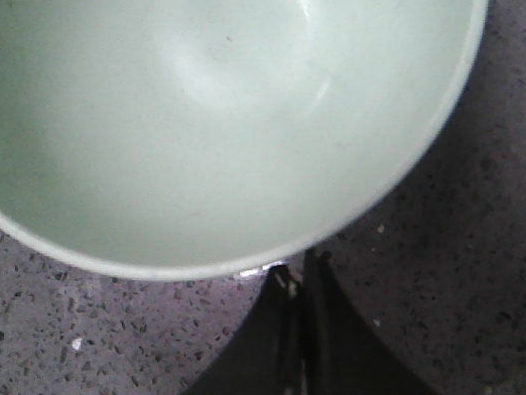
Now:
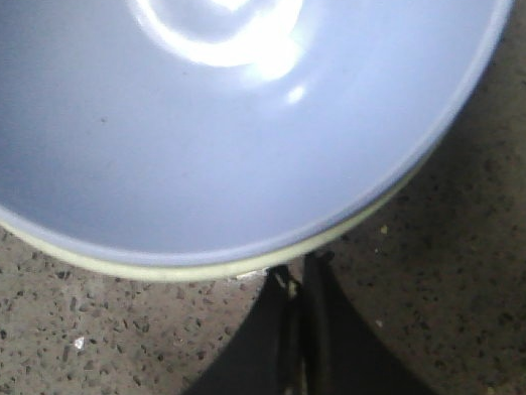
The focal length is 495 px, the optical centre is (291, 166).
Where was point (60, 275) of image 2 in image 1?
[58, 276]
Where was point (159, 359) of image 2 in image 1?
[157, 359]
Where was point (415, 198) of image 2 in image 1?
[412, 196]
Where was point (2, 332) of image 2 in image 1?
[0, 333]
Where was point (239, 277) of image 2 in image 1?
[236, 277]
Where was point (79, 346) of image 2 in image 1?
[76, 347]
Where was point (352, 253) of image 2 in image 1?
[349, 252]
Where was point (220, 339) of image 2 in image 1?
[217, 339]
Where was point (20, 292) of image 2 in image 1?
[18, 293]
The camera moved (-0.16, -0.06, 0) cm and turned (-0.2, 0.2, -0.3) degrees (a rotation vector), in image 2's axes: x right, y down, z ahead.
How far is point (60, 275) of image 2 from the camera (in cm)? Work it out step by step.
Match in image 1: (58, 276)
Lens distortion: small
Corrected for the turn = (58, 276) rotated by (0.2, -0.2, 0.3) degrees = (55, 273)
Shift in x = 55 - 60 = -5 px, too small to triangulate
Estimated depth ≈ 16.2 cm
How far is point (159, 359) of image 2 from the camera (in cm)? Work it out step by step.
Match in image 1: (157, 359)
Lens distortion: small
Corrected for the turn = (157, 359) rotated by (0.2, -0.2, 0.3) degrees = (154, 356)
Shift in x = 154 - 159 = -5 px, too small to triangulate
Estimated depth ≈ 15.7 cm
